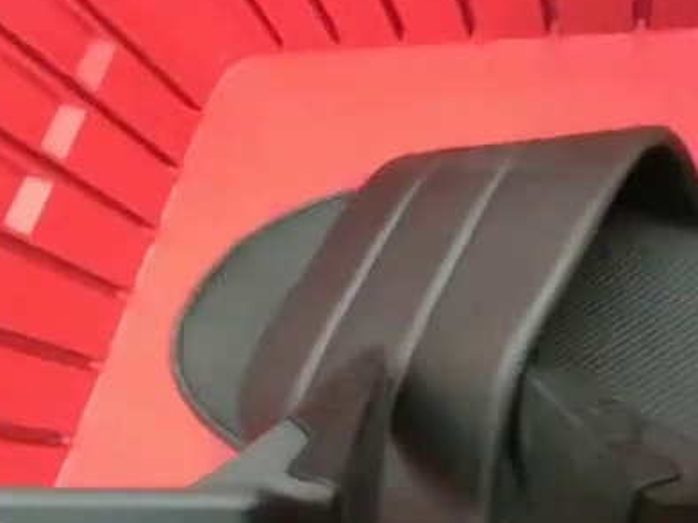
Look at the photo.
<question>Find the ribbed strap. Give the pixel, then the depth in m.</question>
<answer>(x=500, y=284), 0.11 metres</answer>
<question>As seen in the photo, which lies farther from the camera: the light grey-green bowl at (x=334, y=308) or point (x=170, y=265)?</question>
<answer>No light grey-green bowl visible</answer>
